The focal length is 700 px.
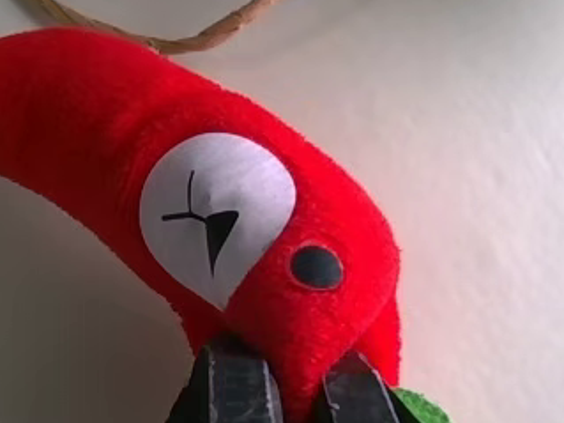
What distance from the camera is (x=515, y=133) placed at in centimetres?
15.8

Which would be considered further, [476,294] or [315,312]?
[476,294]

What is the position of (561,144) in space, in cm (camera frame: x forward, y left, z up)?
(15.8, -6.0, 1.4)

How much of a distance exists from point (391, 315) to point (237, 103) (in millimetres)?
39

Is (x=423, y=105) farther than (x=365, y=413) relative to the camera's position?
Yes

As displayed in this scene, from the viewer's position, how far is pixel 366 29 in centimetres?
16.2

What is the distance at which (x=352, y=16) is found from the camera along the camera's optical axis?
0.532 ft

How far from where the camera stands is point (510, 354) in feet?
0.463

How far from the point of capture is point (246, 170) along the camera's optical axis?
0.306 ft

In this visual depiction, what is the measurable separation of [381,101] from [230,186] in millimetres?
74

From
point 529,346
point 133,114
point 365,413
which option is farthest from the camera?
point 529,346

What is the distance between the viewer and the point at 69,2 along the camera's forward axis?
0.567ft

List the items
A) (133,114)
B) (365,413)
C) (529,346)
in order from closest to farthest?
(365,413) < (133,114) < (529,346)

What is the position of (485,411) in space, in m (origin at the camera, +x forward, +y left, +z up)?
(0.137, -0.040, -0.039)

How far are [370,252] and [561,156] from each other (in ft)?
0.280

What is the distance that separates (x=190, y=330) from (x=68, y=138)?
0.036 meters

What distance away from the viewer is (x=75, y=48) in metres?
0.114

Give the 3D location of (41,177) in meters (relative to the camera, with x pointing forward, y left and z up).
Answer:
(0.112, 0.039, 0.005)

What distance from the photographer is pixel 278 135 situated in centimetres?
10.0

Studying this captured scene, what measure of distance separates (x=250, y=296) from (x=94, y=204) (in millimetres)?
34

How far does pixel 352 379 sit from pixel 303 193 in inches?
1.03

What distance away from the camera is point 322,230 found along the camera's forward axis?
0.289 ft
